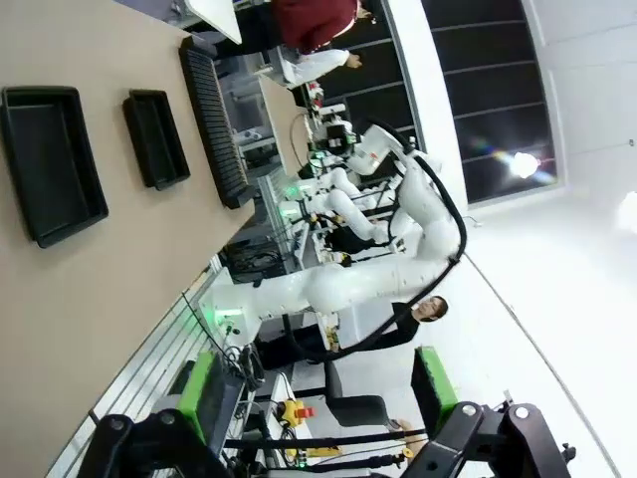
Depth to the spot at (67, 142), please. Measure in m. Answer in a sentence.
The depth of the spot at (67, 142) is 0.39 meters.

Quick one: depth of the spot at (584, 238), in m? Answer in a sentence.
From where the picture was taken, the spot at (584, 238) is about 3.42 meters away.

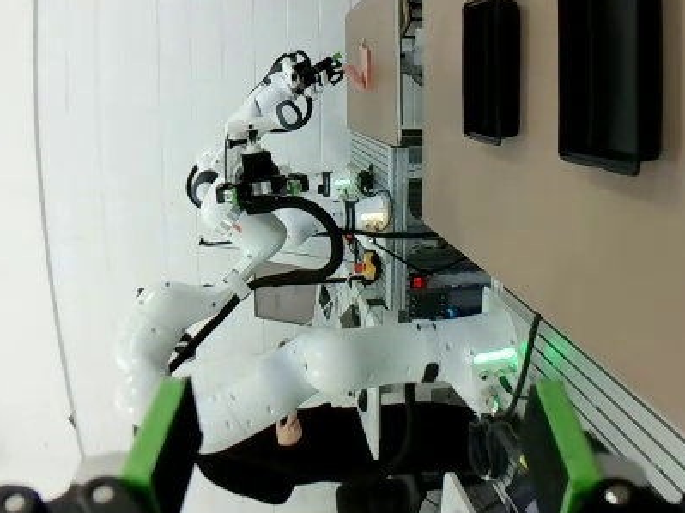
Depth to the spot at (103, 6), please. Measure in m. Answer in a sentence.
The depth of the spot at (103, 6) is 3.17 meters.

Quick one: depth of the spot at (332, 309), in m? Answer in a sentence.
From where the picture was taken, the spot at (332, 309) is about 3.14 meters away.

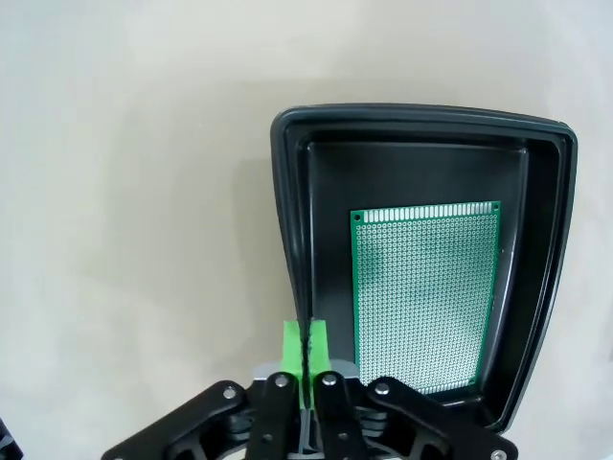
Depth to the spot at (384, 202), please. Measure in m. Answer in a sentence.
The depth of the spot at (384, 202) is 0.15 meters.

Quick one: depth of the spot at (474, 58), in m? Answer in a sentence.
From where the picture was taken, the spot at (474, 58) is about 0.14 meters away.

